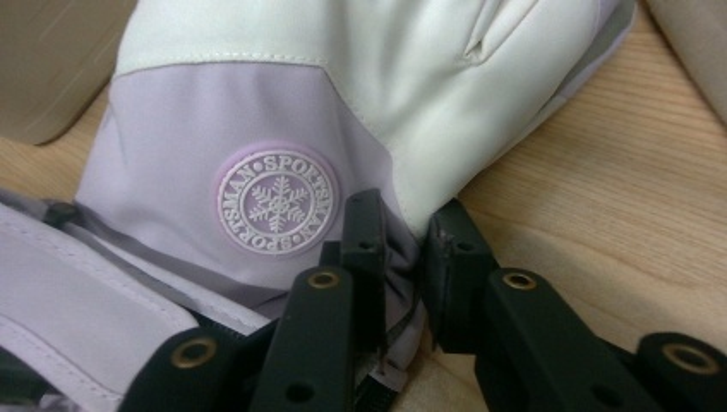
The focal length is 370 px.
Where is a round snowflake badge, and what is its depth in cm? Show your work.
Pixel: (276, 194)
Endpoints: (218, 202), (335, 202)
Apparent span = 335 − 218 = 117 px
Real span ≈ 2.8 cm
Distance = focal length × real span ÷ apparent span = 370 × 2.8 ÷ 117 = 8.9 cm
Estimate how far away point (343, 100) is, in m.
0.087
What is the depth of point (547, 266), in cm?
11.1
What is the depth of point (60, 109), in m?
0.220
